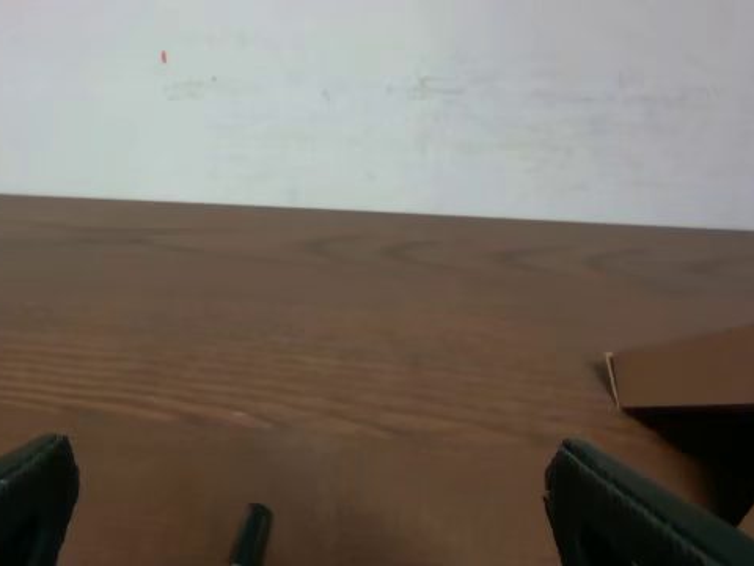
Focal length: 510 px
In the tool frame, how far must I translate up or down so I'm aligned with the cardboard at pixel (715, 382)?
down: 9.1 centimeters
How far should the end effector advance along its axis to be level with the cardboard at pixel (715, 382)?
14.6 centimeters
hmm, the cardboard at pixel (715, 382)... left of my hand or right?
right
